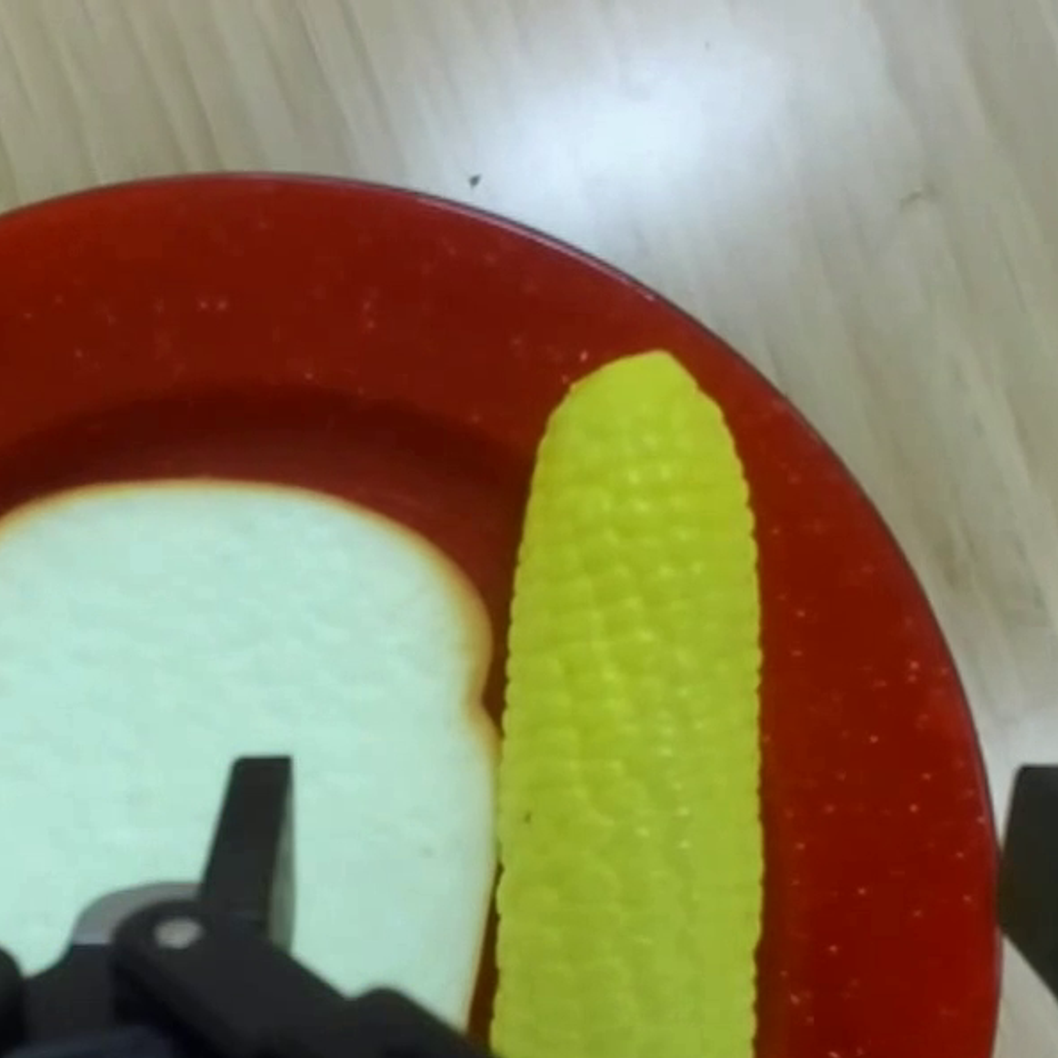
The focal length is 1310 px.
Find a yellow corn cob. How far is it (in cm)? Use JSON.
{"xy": [624, 813], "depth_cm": 19.2}
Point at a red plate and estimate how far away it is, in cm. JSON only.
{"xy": [332, 335], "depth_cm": 22.0}
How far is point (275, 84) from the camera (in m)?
0.24
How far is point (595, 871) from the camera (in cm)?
19.3
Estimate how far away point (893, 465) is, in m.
0.24
